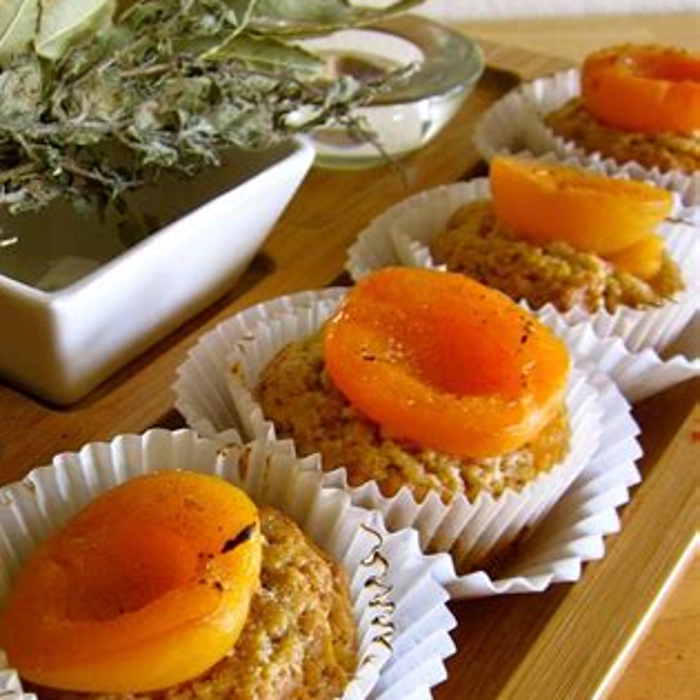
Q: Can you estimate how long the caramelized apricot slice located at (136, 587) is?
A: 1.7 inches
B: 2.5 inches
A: A
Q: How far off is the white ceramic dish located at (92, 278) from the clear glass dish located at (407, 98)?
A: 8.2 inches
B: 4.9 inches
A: B
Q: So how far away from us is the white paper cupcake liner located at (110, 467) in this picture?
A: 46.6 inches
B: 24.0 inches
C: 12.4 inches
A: C
